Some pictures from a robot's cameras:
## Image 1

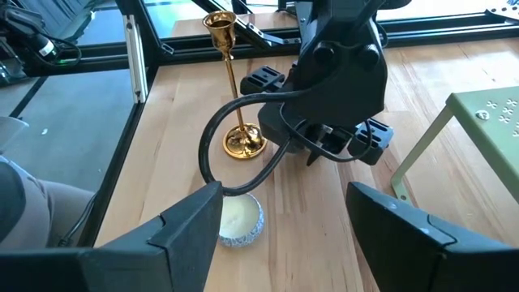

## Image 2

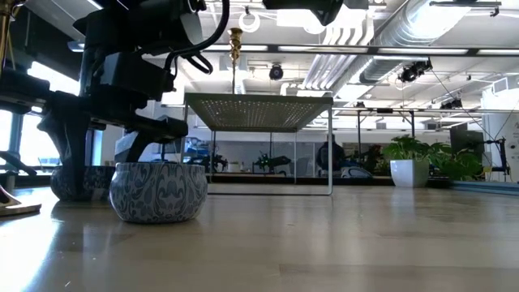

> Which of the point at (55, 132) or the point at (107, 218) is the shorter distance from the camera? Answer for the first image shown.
point at (107, 218)
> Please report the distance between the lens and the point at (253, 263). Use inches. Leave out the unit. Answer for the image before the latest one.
11.6
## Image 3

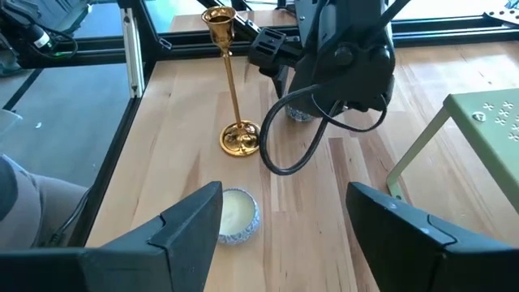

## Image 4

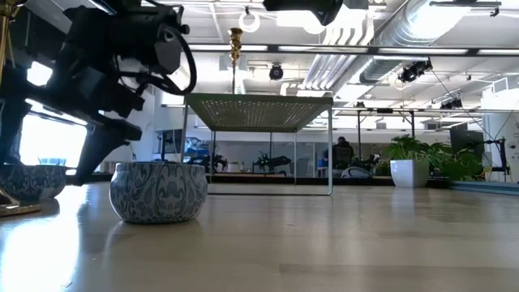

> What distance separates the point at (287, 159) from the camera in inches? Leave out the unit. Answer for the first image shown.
14.8
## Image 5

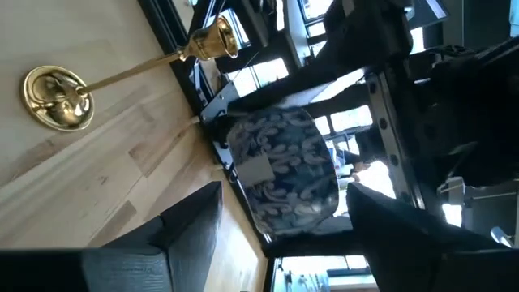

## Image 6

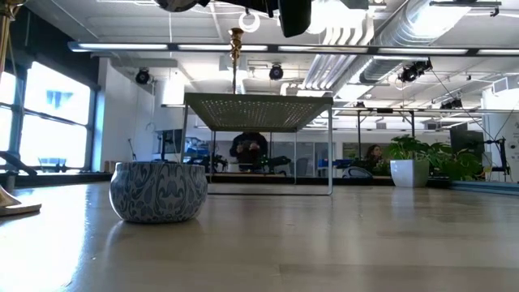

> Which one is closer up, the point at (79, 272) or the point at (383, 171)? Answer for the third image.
point at (79, 272)
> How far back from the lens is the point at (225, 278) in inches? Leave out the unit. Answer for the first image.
11.3
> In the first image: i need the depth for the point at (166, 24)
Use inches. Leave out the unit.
24.5
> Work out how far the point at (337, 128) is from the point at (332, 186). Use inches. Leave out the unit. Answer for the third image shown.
4.0
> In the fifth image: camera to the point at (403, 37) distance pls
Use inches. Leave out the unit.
4.8
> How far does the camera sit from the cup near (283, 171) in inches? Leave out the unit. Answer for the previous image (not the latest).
4.0
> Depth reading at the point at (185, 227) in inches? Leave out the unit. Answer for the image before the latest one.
2.7
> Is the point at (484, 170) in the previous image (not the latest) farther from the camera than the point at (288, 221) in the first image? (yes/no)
No.
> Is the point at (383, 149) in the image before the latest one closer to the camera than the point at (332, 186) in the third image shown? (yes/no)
Yes.
